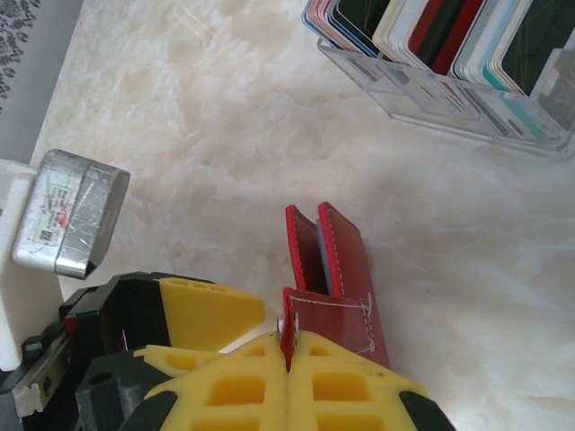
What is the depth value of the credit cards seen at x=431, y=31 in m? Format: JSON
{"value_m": 0.148}
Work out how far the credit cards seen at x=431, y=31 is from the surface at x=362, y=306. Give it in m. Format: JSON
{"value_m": 0.123}
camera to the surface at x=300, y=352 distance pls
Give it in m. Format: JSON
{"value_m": 0.079}
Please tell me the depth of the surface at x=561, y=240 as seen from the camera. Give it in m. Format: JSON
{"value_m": 0.158}
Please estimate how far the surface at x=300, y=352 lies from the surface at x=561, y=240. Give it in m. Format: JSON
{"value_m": 0.145}
